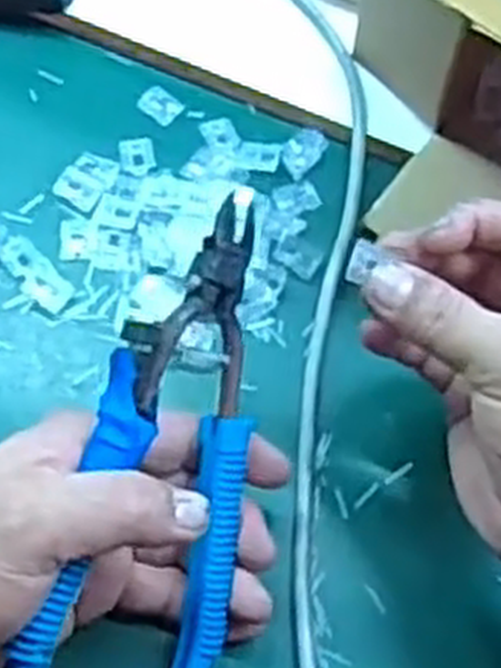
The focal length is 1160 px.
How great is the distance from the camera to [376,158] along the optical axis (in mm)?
563

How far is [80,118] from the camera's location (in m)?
0.57

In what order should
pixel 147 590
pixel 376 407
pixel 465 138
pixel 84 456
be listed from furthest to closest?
pixel 465 138 → pixel 376 407 → pixel 147 590 → pixel 84 456

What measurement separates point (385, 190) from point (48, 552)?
0.26 meters

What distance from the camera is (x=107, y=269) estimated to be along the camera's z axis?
53.8cm

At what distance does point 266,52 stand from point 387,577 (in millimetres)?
270

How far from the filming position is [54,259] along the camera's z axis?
540 mm

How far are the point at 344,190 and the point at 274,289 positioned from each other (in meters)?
0.06

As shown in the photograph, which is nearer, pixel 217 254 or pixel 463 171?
pixel 217 254

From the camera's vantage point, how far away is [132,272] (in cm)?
53.6

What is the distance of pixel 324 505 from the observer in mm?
495

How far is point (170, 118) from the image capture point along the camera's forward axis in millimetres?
577

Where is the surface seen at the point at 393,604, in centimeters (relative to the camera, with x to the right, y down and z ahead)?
(5.8, 10.9, 48.1)

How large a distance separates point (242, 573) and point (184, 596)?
0.03 metres

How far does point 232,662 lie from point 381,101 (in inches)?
10.88

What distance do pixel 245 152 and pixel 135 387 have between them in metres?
0.18

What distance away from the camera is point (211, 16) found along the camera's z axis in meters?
0.60

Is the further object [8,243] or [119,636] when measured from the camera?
[8,243]

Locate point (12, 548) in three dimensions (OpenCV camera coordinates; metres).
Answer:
(-0.076, 0.068, 0.381)

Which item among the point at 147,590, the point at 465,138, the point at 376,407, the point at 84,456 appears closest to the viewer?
the point at 84,456

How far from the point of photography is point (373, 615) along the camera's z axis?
1.572 ft

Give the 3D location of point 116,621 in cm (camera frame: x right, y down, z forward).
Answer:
(-5.2, 11.1, 46.3)

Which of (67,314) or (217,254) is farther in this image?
(67,314)
